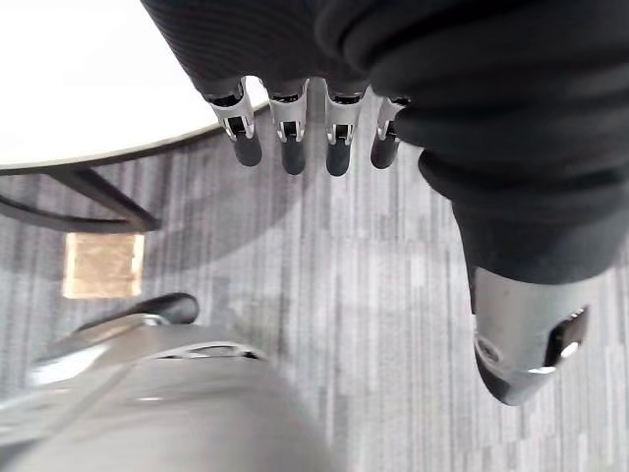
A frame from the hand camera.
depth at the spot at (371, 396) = 0.631 m
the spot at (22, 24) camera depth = 0.181 m
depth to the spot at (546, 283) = 0.069 m
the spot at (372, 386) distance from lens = 0.634 m
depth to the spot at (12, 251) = 0.513 m
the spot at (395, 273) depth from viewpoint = 0.672 m
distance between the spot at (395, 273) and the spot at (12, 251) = 0.726 m
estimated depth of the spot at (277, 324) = 0.600 m
